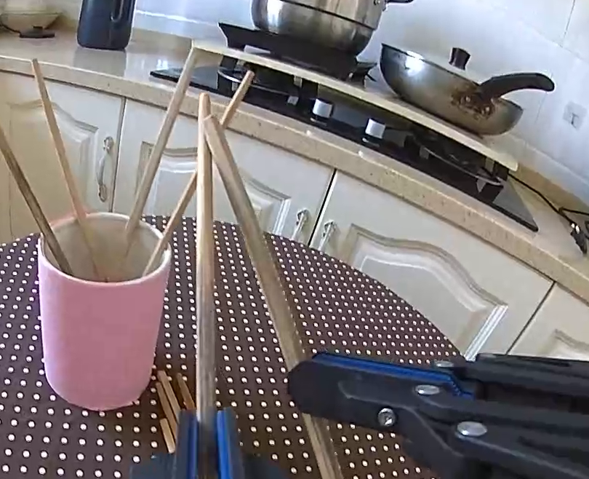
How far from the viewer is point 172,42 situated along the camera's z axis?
4.148 feet

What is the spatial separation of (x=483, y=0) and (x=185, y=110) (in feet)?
2.806

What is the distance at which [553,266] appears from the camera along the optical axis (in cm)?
64.1

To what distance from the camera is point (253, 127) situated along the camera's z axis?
27.72 inches

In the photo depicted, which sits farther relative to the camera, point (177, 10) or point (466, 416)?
point (177, 10)

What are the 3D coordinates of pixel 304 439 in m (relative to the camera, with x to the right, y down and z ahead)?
(0.011, 0.143, 0.303)

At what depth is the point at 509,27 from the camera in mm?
997

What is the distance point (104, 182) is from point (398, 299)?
62.4 centimetres

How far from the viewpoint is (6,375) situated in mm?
255

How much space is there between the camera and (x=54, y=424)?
0.782 feet

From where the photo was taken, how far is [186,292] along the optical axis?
40.4 cm

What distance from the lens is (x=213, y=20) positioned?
1229 mm

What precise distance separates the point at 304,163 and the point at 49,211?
615 millimetres

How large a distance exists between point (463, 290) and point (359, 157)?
0.273 m

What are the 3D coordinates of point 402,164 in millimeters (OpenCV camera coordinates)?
(181, -127, 725)

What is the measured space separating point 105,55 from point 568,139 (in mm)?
1211

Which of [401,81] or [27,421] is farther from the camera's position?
[401,81]

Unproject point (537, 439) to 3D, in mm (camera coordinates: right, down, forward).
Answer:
(58, 41, 84)

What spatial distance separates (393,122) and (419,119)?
59mm

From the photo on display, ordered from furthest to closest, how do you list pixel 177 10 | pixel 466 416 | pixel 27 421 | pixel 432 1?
1. pixel 177 10
2. pixel 432 1
3. pixel 27 421
4. pixel 466 416

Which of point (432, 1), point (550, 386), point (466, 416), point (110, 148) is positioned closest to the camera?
point (466, 416)

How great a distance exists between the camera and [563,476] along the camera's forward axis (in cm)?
7.2

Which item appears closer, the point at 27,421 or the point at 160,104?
the point at 27,421
